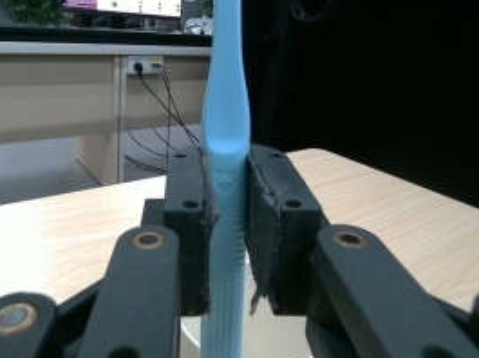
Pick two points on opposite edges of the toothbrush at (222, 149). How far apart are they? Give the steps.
Real size ≈ 1.1 cm
Edge pixels: (203, 149), (248, 150)
Size in pixels = √((248 - 203)² + (150 - 149)²) = 45 px
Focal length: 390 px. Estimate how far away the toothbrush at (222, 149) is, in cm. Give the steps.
Distance from the camera = focal length × real size / size in pixels = 390 × 1.1 / 45 = 9.5 cm
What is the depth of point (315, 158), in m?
0.678
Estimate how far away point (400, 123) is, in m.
1.094
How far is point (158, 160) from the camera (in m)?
1.824
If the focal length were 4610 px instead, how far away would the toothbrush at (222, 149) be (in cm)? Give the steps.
Distance from the camera = focal length × real size / size in pixels = 4610 × 1.1 / 45 = 112.7 cm
